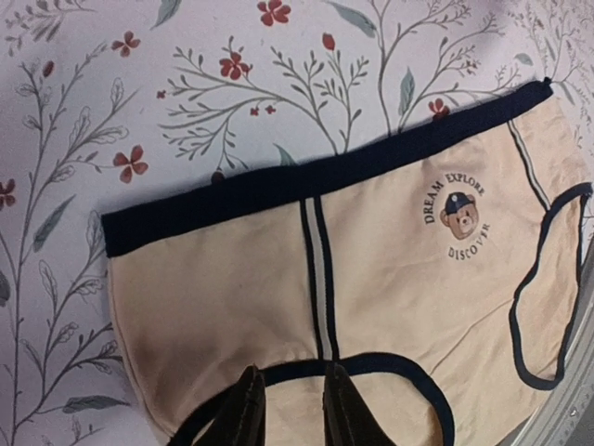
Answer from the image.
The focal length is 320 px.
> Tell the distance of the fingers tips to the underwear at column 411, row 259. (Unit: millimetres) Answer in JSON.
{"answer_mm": 69}
